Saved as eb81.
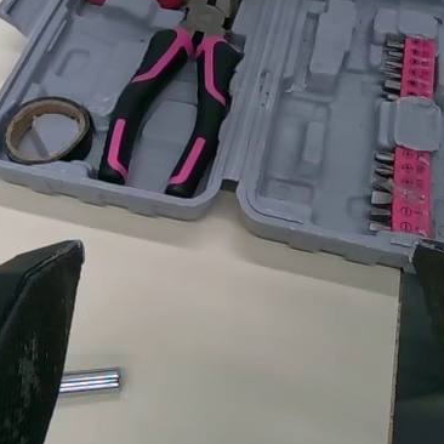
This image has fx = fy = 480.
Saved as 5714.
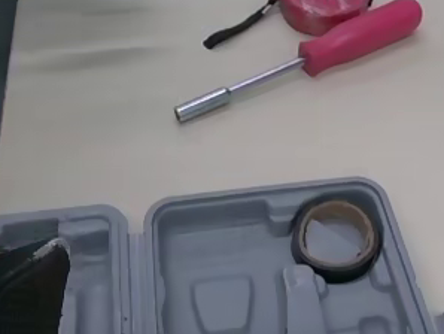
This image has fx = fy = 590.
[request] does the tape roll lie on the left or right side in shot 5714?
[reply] right
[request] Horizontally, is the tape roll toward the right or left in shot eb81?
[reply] left
